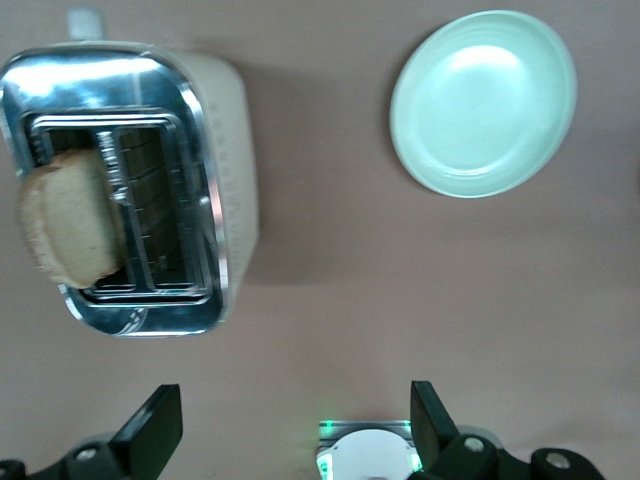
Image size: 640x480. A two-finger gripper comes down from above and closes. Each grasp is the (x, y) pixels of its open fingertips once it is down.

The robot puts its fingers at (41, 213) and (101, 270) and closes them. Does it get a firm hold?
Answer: No

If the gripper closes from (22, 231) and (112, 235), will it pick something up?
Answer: Yes

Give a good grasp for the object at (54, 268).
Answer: [[10, 202], [111, 228]]

